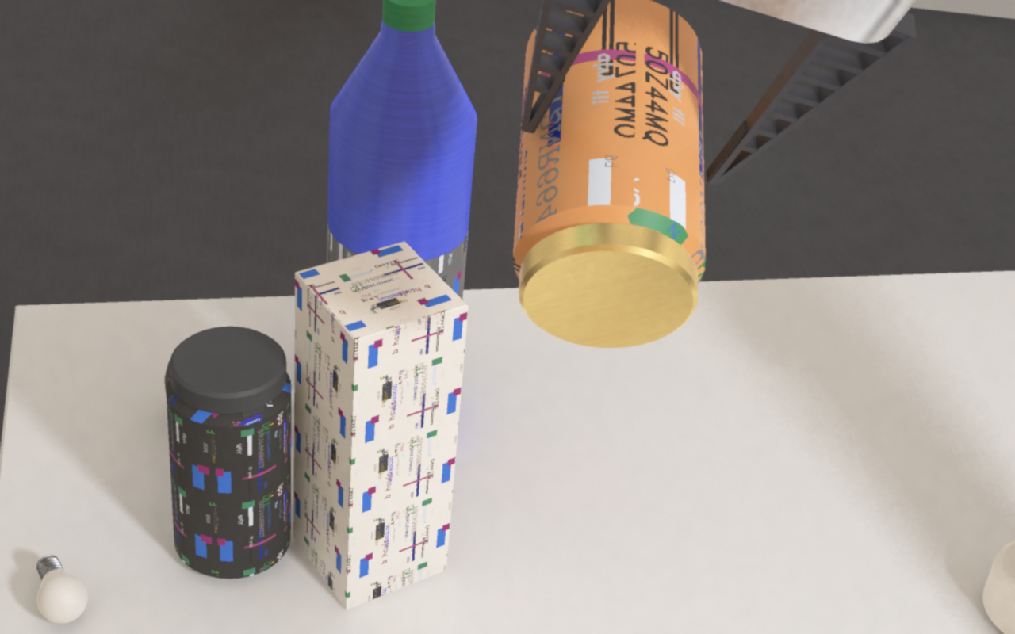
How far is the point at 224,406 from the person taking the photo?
0.91 m

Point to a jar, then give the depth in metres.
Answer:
(230,451), 0.925 metres

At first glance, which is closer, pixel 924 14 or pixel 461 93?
pixel 461 93

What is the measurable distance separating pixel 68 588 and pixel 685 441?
422 millimetres

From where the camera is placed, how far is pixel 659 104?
2.385 feet

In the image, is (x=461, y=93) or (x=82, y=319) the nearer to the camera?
(x=461, y=93)

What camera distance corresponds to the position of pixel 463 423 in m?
1.13

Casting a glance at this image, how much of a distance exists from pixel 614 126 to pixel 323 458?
320 mm

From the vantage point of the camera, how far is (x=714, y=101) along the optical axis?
120.25 inches

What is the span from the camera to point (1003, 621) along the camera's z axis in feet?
3.29

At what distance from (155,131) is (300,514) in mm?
1920

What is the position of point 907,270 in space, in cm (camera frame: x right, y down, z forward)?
(64.2, -7.4, 265.7)

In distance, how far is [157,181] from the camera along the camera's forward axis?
268.8 cm

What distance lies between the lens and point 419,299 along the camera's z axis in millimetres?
893

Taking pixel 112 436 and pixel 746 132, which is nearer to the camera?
pixel 746 132

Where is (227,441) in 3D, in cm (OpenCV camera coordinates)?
(-15.6, 6.9, 92.1)

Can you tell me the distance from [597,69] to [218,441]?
1.073ft

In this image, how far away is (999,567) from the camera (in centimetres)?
100.7
